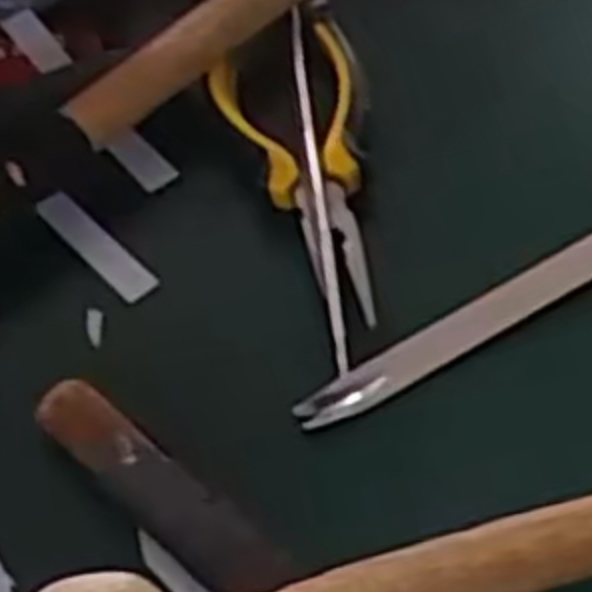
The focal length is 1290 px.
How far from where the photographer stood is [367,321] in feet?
1.518

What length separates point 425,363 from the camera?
18.28 inches

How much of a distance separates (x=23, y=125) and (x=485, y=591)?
262 millimetres

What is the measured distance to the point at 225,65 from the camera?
21.28 inches

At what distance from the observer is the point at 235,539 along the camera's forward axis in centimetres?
41.7

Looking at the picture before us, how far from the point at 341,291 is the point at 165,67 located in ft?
0.426

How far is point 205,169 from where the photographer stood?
1.768 feet

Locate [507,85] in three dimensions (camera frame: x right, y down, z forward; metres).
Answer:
(0.094, -0.094, 0.586)

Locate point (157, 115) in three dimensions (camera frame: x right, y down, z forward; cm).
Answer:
(-5.6, -7.3, 53.5)

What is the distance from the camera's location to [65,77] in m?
0.545

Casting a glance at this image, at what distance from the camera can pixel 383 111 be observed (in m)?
0.587

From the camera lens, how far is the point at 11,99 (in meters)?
0.541

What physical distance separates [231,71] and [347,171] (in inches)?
3.00

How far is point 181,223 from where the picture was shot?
523 mm

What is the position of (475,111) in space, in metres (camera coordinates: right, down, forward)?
(0.081, -0.083, 0.594)
